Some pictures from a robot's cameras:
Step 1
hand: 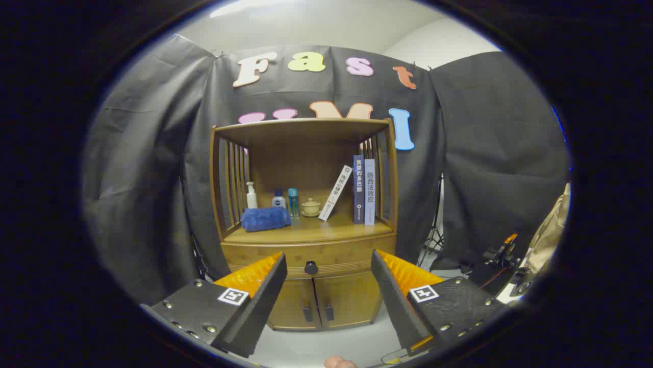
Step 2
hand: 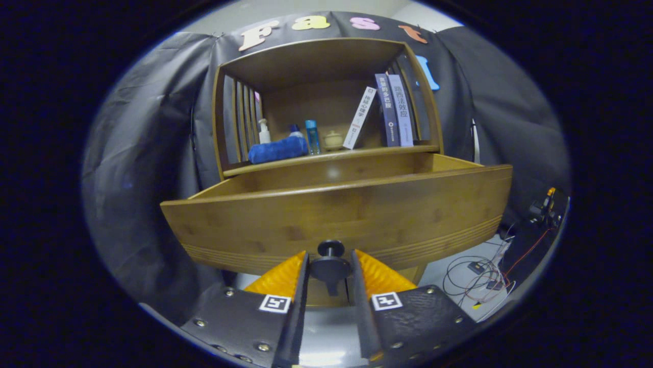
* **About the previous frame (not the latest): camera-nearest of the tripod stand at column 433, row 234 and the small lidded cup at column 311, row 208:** small lidded cup
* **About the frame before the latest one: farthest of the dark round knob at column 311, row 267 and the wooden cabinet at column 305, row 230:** wooden cabinet
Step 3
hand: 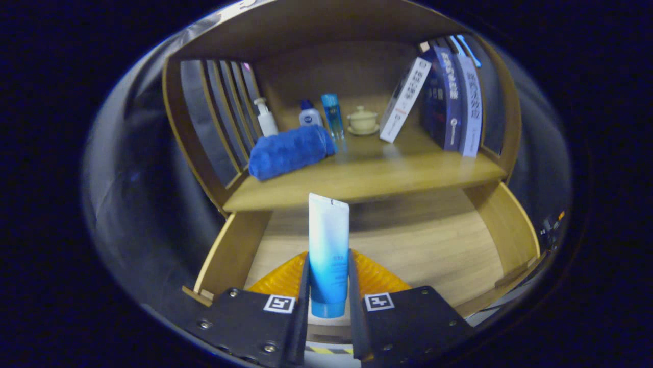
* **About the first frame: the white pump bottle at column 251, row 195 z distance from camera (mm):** 668
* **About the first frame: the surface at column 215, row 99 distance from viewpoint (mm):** 646
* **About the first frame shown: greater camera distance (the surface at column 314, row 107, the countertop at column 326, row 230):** surface at column 314, row 107
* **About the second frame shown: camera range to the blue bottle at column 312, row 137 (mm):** 590
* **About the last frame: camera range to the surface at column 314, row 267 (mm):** 116
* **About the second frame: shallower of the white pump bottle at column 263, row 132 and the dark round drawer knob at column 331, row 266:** dark round drawer knob
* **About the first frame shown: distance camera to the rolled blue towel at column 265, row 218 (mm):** 533
